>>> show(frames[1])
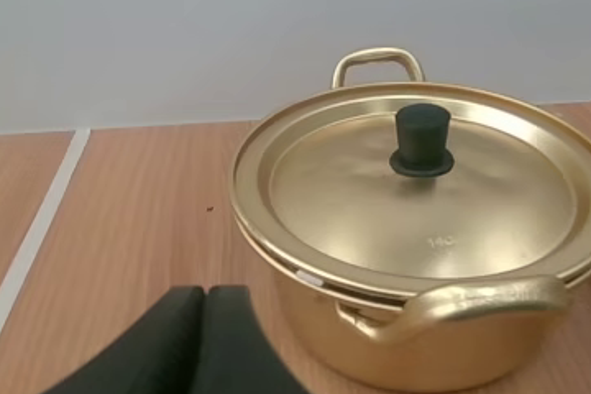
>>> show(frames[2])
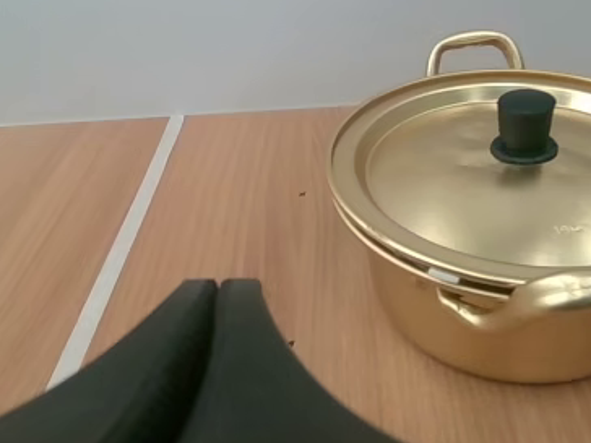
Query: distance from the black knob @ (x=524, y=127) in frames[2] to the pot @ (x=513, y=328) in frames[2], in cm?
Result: 8.8
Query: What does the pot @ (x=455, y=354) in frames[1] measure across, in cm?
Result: 16.7
